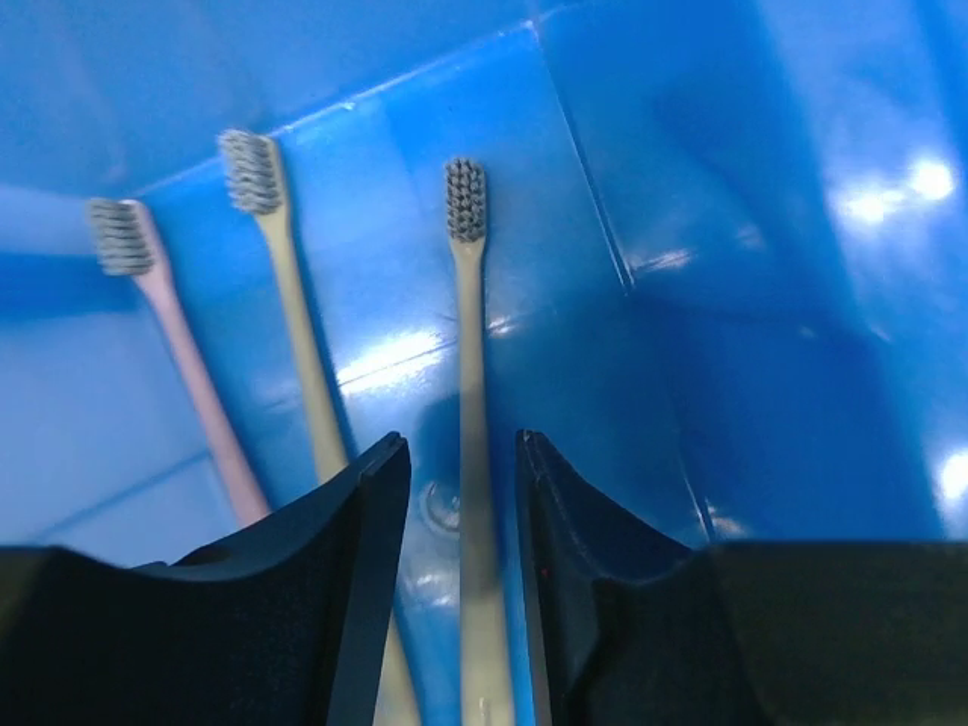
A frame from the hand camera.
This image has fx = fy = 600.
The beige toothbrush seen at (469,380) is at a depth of 15 cm.
